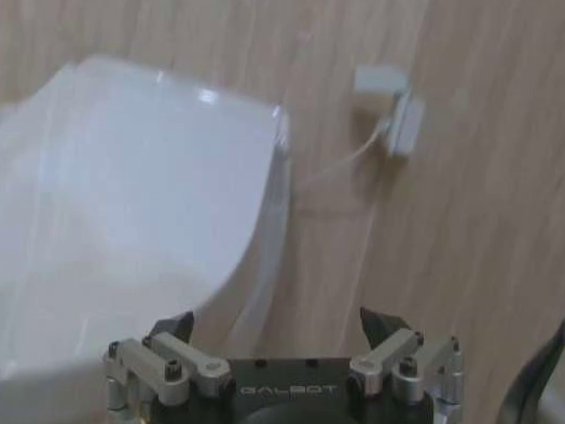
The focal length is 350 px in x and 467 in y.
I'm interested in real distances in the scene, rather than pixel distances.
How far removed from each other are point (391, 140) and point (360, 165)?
0.16 m

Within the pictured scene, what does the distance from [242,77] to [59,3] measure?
41.7 cm

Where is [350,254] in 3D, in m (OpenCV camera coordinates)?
(0.184, 0.085, 0.965)

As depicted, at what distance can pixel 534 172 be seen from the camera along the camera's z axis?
1.590ft

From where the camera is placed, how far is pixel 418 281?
756 millimetres

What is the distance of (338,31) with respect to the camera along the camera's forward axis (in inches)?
33.51

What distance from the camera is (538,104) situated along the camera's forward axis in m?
0.50

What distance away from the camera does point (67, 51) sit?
75.3 cm

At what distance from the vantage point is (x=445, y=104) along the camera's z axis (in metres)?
0.69

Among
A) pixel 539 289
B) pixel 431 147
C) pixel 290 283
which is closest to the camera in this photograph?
pixel 539 289

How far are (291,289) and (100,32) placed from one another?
673 millimetres

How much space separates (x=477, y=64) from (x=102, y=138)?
2.036ft

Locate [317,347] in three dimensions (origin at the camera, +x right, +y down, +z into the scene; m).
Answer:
(0.100, 0.295, 1.023)

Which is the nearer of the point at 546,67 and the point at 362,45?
the point at 546,67

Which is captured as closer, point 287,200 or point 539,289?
point 539,289

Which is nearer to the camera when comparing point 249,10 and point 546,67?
point 546,67

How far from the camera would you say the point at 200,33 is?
0.85m

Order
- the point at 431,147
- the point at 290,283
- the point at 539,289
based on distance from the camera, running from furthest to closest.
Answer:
the point at 290,283 > the point at 431,147 > the point at 539,289

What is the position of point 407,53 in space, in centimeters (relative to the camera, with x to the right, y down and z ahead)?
(30.1, -29.0, 86.8)

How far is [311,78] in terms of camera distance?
2.883ft

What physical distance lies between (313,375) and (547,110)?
505 mm

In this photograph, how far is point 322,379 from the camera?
0.13 meters

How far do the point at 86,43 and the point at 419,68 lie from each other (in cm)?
75.2
